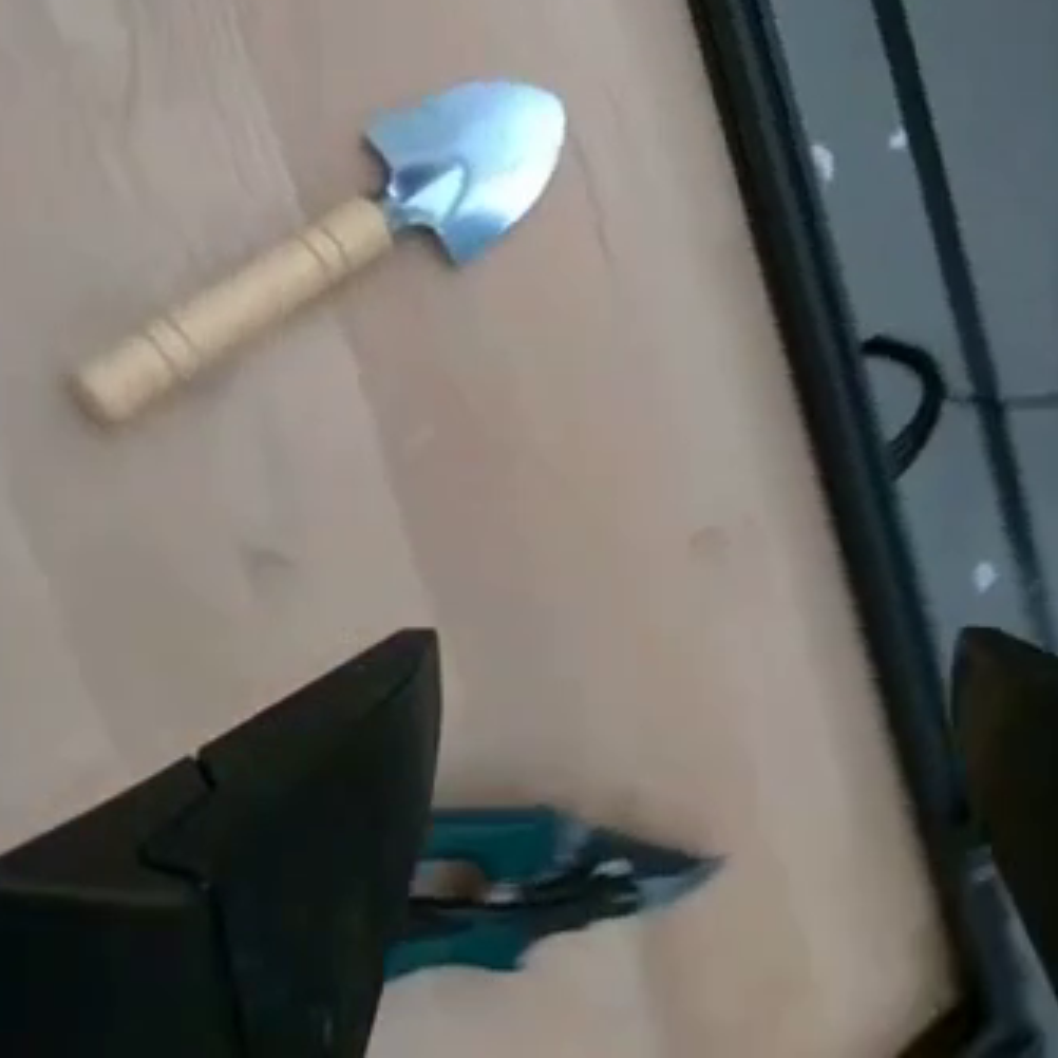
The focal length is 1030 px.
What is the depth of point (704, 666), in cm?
35.6
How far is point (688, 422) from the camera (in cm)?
35.8
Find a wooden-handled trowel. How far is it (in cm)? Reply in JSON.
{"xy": [470, 144], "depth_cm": 31.6}
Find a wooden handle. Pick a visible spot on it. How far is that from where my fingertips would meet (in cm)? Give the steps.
Where the fingertips would meet: at (692, 674), depth ≈ 10.9 cm
Wooden handle: at (216, 324), depth ≈ 27.4 cm
Forward = object depth − fingertip depth = 27.4 − 10.9 = 16.5 cm
Right of the fingertips ≈ -11.1 cm
Down from the fingertips ≈ -6.6 cm
Distance = √(forward² + right² + down²) = √(16.5² + (-11.1)² + (-6.6)²) = 21.0 cm
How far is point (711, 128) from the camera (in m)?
0.37
